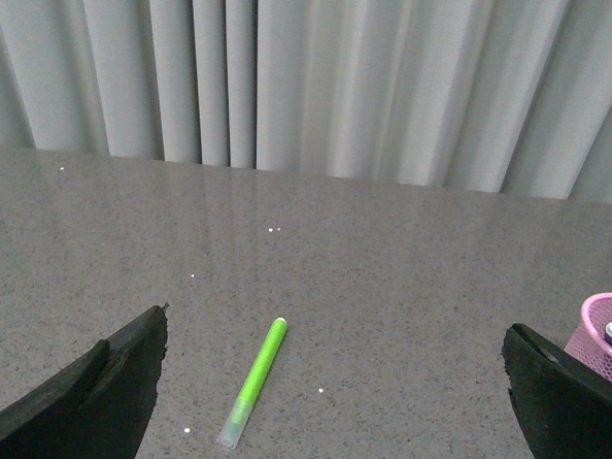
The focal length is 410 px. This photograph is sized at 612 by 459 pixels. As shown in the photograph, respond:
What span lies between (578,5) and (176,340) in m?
0.69

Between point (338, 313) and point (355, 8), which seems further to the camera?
point (355, 8)

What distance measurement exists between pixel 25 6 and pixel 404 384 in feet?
2.49

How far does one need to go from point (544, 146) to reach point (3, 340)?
2.588ft

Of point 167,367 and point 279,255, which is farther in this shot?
point 279,255

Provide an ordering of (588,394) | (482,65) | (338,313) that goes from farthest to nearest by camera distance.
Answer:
(482,65) > (338,313) > (588,394)

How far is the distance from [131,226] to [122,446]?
1.708 ft

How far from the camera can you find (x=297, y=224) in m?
0.59

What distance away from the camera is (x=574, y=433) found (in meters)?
0.08

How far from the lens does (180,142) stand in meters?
0.72

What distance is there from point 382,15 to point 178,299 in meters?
0.49

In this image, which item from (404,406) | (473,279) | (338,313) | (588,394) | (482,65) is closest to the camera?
(588,394)

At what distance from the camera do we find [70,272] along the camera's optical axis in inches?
18.28

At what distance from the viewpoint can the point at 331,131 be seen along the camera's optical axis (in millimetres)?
700

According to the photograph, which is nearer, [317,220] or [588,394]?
[588,394]

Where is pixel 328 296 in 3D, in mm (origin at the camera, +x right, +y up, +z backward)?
(24, -74, -456)

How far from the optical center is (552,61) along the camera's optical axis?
628mm

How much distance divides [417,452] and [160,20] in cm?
64.0

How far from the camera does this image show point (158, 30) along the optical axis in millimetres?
613

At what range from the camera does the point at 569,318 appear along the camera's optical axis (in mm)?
450

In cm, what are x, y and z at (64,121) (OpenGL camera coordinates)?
(-44.1, 19.7, -73.7)

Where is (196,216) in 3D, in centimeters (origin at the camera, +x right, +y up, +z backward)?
(-15.8, 1.9, -58.8)

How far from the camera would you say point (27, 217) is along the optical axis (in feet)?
1.84
